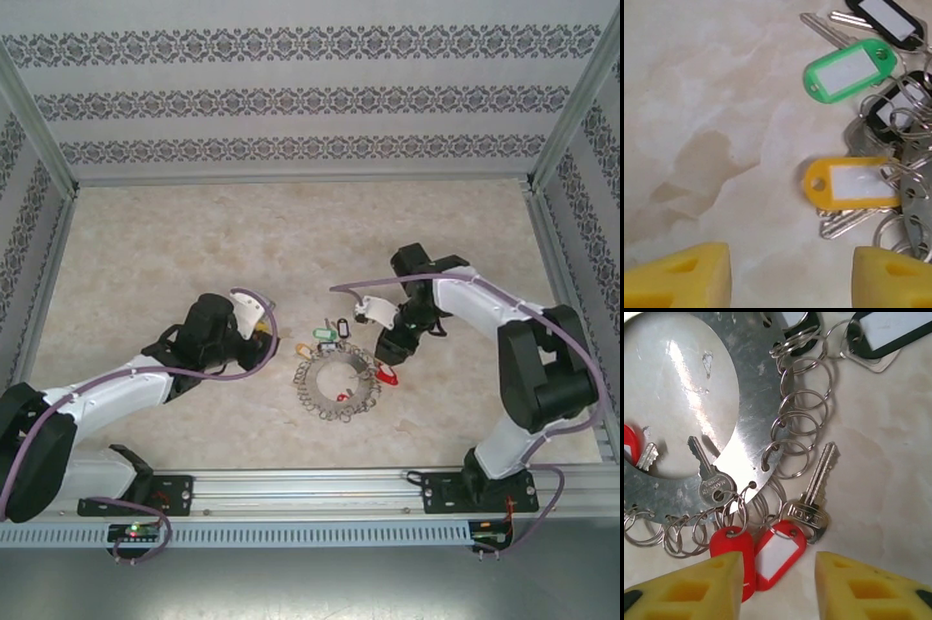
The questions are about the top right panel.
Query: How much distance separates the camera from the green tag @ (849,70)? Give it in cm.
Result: Around 22.2 centimeters
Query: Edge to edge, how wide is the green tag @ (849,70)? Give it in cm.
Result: Around 2.3 centimeters
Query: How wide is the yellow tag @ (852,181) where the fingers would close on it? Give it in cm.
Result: Around 2.3 centimeters
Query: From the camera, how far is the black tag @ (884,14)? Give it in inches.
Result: Around 9.5 inches
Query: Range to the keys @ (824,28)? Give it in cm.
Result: Around 23.4 centimeters
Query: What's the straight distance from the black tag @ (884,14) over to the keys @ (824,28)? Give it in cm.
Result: Around 3.4 centimeters
